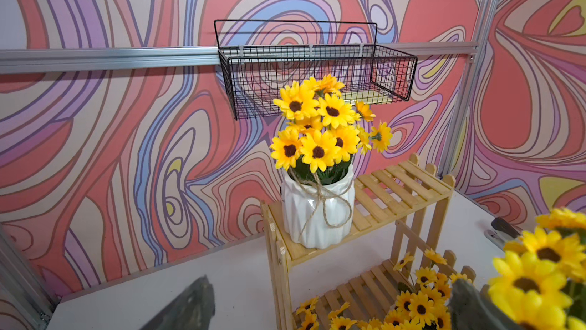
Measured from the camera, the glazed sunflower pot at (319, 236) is 27.3 cm away.
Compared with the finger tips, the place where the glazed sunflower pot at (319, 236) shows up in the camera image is higher.
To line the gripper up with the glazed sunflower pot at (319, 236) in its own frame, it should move 0.8 cm left and 11.1 cm down.
